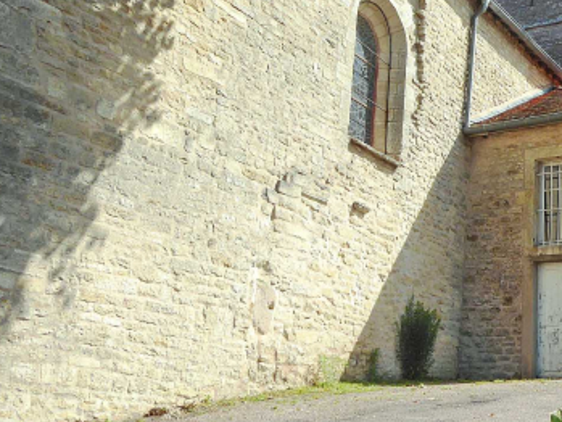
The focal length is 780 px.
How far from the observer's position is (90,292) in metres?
6.96

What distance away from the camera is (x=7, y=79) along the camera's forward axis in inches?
259

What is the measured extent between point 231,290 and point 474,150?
6206 millimetres

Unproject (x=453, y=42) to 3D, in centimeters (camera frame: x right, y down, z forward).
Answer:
(283, -277, 1259)

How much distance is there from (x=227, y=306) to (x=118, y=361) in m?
1.43

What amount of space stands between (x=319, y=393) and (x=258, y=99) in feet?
11.0

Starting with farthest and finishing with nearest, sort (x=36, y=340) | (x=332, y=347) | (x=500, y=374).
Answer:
(x=500, y=374) > (x=332, y=347) > (x=36, y=340)

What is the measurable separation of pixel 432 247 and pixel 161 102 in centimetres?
543

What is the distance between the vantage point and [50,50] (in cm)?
691

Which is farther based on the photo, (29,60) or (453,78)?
(453,78)

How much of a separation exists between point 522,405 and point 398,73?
5828mm

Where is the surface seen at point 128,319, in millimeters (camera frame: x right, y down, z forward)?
(-1340, 975, 7261)

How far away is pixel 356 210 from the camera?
33.6 feet

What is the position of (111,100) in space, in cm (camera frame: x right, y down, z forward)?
(-149, -99, 737)

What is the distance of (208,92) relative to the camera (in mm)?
8249

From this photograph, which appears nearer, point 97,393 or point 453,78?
point 97,393

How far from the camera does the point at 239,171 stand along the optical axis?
852 centimetres

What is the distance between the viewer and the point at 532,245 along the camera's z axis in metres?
11.8

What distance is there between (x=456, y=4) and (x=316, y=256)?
5784mm

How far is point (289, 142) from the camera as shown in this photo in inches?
361

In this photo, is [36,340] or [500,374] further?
[500,374]

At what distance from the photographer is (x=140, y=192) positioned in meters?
7.47

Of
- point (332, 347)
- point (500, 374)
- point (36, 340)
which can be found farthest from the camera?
point (500, 374)
